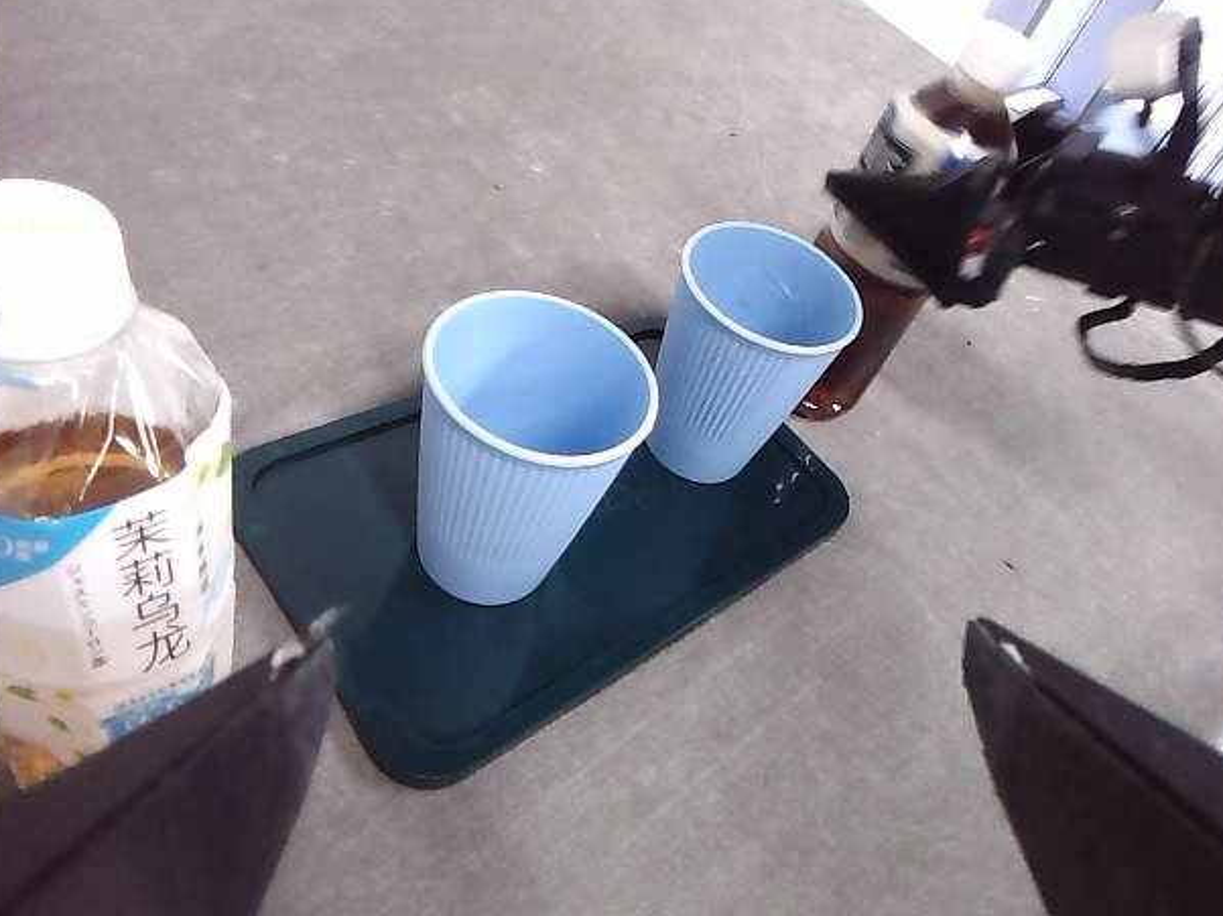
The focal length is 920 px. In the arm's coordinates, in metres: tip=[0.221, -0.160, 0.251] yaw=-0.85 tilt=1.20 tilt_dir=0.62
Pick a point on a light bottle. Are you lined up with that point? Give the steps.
Light bottle: at (86, 490)
Spot straight below the gripper: below the image
Gap right in the image ≈ -0.100 m
Gap up in the image ≈ 0.053 m
Image right, in the arm's axes = (cos(yaw), sin(yaw)) = (cos(-0.85), sin(-0.85)) = (0.660, -0.751)
Image up, in the arm's axes = (-sin(yaw), cos(yaw)) = (0.751, 0.660)
Move = gap right · image right + gap up · image up = -0.100 · (0.660, -0.751) + 0.053 · (0.751, 0.660) = (-0.026, 0.110) m
Goal = tip + move = (0.221, -0.160) + (-0.026, 0.110) = (0.195, -0.050) m
Distance to move = √((-0.026)² + 0.110²) = 0.113 m
Lined up (within 0.02 m)? 0.113 ≥ 0.02, so no
